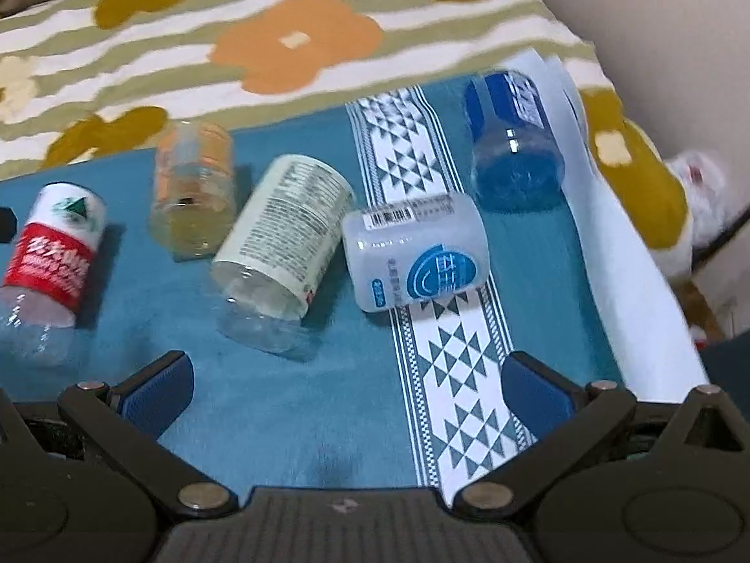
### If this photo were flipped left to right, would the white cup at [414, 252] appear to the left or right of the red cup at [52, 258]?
left

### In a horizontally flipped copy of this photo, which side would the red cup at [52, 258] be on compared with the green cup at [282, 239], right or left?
right

